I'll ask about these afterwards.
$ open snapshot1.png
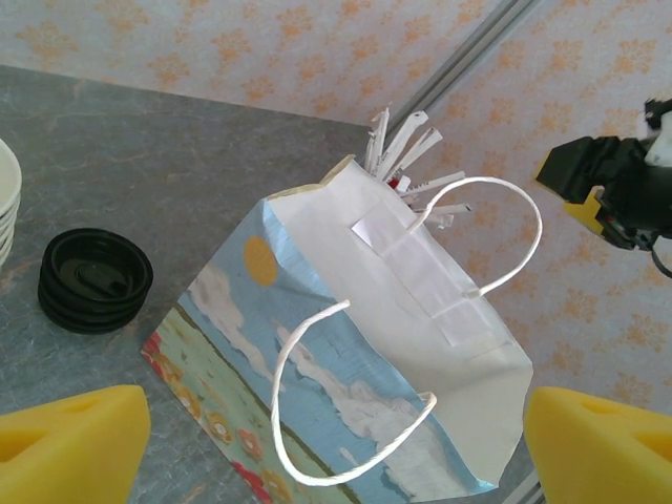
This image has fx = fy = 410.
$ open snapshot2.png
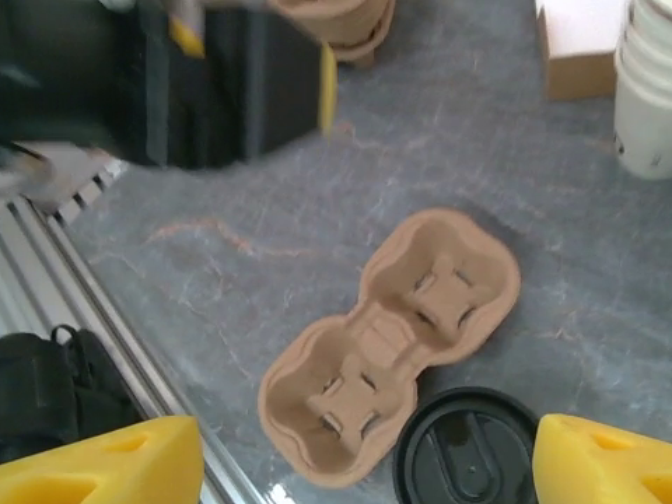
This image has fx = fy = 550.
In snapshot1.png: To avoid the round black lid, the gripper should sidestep right.
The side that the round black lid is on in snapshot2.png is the right.
